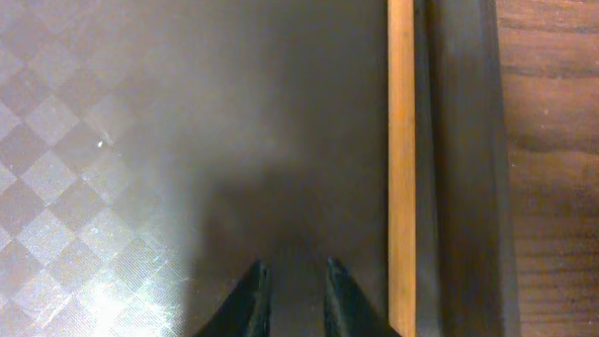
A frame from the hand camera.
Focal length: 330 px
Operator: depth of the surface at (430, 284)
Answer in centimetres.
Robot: 10.1 centimetres.
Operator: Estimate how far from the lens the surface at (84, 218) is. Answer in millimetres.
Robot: About 98 millimetres from the camera.
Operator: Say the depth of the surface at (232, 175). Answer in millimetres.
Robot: Its depth is about 102 millimetres.
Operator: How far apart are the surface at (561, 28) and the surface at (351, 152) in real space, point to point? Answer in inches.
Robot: approx 3.6 inches
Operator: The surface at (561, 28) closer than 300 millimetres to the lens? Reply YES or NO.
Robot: YES
